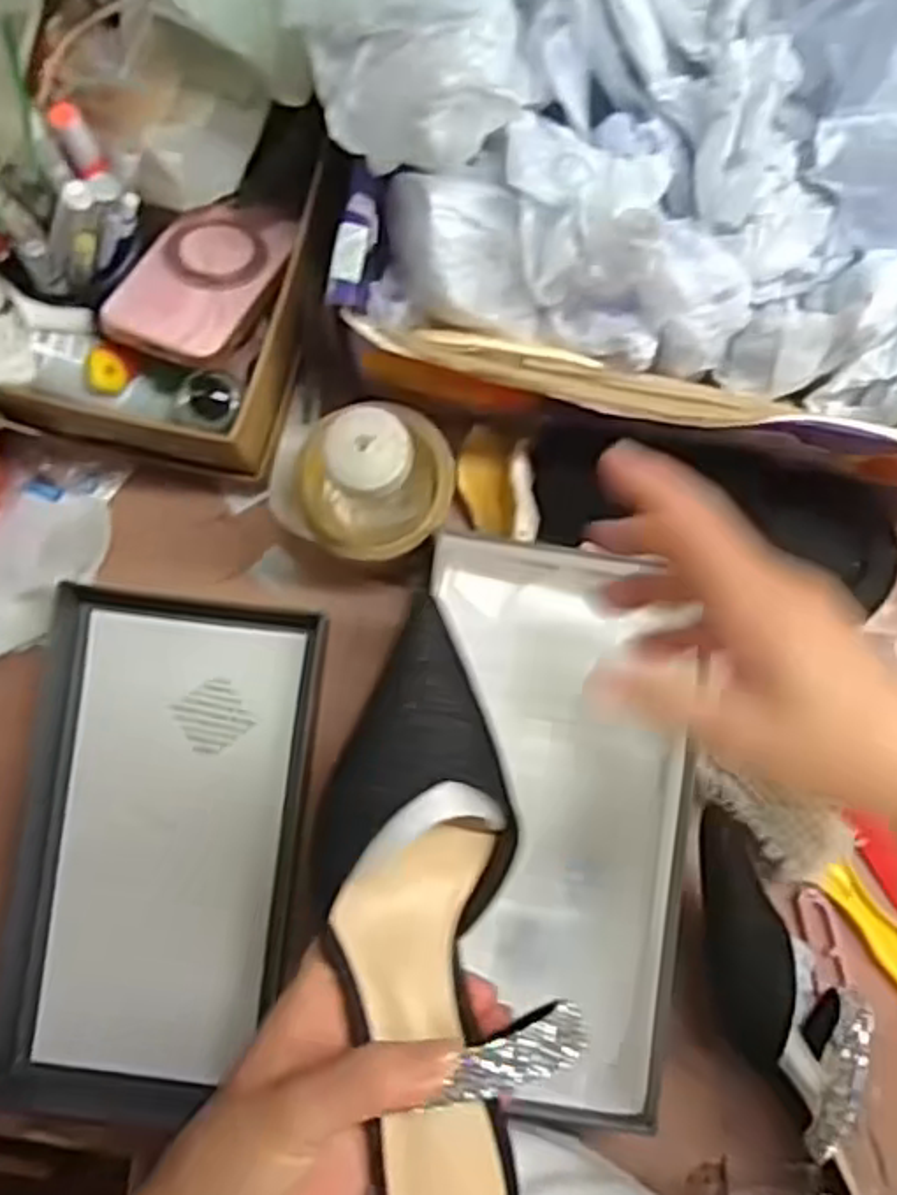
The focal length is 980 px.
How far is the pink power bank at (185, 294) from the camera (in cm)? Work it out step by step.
Opposite edges: (262, 206), (144, 352)
Physical size ≈ 10.5 cm
Apparent size = √((262 − 144)² + (352 − 206)²) = 188 px
Distance from the camera = focal length × physical size / apparent size = 980 × 10.5 / 188 = 54.7 cm
